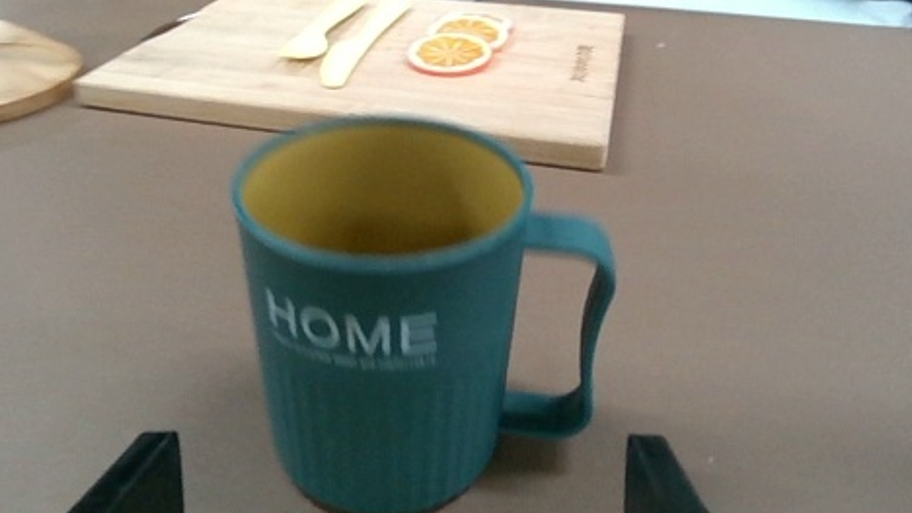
Seen from in front of a backlit sign showing this photo, does the cup appear to the left or right of the handle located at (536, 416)? left
Moving from the handle to the cup, does the horizontal pixel coordinate increase? no
